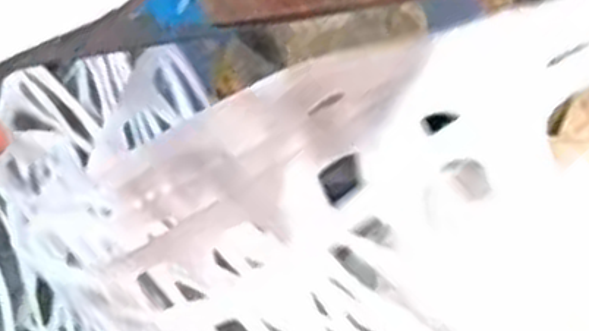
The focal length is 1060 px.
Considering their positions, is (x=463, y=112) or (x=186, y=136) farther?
(x=186, y=136)

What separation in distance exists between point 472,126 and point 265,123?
119 mm

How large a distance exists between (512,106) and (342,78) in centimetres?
9.5

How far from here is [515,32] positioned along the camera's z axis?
464 millimetres

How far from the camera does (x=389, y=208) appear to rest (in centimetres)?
49.4

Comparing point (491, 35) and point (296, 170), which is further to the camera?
point (296, 170)

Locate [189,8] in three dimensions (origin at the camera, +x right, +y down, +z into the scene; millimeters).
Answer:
(-60, -90, 597)

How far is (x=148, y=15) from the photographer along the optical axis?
0.596 meters

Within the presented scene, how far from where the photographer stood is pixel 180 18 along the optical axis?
0.596m

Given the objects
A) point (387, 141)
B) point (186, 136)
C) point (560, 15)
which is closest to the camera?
point (560, 15)

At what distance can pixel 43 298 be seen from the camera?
124.6 centimetres

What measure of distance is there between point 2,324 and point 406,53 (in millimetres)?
929

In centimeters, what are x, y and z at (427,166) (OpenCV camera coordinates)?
(6.1, 0.0, 48.5)

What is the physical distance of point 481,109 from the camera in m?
0.467

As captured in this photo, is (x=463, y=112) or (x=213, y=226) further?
(x=213, y=226)

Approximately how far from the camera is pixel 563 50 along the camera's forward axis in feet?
1.472

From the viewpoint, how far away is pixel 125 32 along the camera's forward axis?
59.4 centimetres

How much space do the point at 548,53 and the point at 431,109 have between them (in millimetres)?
63

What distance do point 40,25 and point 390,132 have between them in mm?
193

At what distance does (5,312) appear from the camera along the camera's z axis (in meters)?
1.295

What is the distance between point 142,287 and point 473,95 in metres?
0.239

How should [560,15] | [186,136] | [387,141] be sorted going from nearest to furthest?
[560,15], [387,141], [186,136]

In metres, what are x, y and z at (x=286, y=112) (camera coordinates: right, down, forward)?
(-0.004, -0.027, 0.536)
